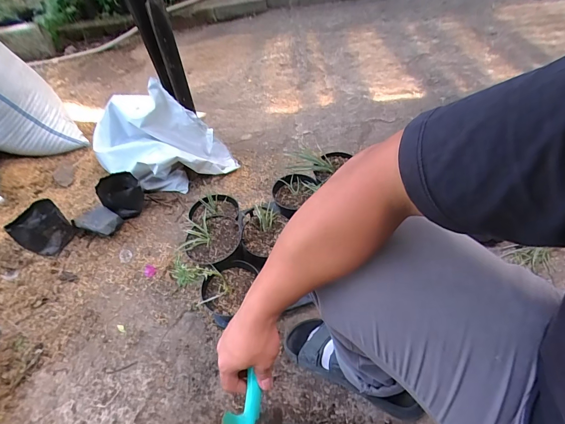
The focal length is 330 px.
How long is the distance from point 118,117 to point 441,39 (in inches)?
53.96

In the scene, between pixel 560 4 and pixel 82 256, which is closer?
pixel 82 256

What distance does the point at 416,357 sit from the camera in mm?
352

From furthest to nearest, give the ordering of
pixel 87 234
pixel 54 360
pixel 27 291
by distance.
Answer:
1. pixel 87 234
2. pixel 27 291
3. pixel 54 360

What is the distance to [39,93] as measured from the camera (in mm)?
1132

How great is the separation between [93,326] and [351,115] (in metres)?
1.02

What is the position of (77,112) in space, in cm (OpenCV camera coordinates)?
(-84.5, -41.2, 134.9)

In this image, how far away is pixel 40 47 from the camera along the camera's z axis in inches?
77.84

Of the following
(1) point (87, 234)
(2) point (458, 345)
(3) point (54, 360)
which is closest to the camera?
(2) point (458, 345)

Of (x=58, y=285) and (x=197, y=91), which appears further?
(x=197, y=91)

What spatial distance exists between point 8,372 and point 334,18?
2.01 m

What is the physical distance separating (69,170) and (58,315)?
0.58 m

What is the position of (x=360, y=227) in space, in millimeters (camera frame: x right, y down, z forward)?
(67, 14, 282)

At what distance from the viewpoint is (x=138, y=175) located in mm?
975

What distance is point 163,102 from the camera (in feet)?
3.10

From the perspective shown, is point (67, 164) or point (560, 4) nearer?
point (67, 164)

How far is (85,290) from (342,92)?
1.10 m

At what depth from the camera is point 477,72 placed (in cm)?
129.6

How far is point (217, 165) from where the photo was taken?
104.3 cm

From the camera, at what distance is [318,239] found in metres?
0.29

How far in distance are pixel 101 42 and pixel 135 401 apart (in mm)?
2267

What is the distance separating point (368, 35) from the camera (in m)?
1.55

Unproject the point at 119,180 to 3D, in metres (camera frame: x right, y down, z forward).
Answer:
(-0.478, -0.092, 0.959)
